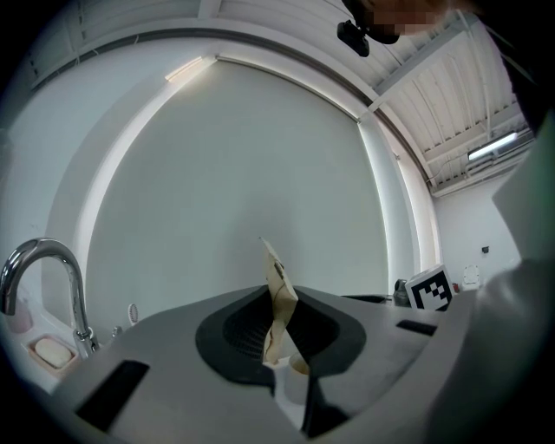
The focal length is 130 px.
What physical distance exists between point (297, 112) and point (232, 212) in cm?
81.2

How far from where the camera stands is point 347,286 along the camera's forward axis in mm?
531

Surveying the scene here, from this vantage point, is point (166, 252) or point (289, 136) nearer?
point (166, 252)

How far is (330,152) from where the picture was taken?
73.0cm

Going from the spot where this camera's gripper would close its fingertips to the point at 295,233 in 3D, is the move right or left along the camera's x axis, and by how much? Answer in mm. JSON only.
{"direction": "right", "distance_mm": 56}

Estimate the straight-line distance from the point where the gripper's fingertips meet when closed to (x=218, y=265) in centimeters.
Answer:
32.1

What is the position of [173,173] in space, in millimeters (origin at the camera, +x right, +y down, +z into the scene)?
(-357, -163, 364)

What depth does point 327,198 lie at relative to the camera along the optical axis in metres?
0.607

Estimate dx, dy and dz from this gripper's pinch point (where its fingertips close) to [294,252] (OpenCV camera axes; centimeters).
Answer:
(5.1, 6.2, 35.7)

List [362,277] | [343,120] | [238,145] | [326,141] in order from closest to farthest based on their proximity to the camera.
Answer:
[238,145], [362,277], [326,141], [343,120]

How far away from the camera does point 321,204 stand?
0.579 m

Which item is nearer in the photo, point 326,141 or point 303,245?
point 303,245

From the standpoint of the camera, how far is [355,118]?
3.677 feet

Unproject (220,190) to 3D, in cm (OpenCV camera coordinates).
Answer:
(-19.5, -10.6, 41.8)

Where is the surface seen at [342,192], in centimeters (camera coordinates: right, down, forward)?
(35.7, -15.7, 67.0)

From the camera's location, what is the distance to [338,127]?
0.894 metres

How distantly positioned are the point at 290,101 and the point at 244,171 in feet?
2.453

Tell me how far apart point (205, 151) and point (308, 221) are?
0.490 meters

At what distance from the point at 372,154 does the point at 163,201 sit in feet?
4.980

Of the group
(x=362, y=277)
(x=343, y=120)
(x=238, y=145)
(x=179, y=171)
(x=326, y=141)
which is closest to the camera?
(x=179, y=171)

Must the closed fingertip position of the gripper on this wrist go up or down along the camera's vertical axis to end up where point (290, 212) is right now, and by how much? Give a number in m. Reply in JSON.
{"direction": "up", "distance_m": 0.090}

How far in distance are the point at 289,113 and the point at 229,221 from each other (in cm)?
77.2

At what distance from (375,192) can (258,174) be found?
0.909 m

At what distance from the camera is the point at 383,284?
0.662 meters

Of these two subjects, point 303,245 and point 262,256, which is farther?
point 303,245

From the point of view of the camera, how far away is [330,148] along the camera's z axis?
0.742m

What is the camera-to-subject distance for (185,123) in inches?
16.31
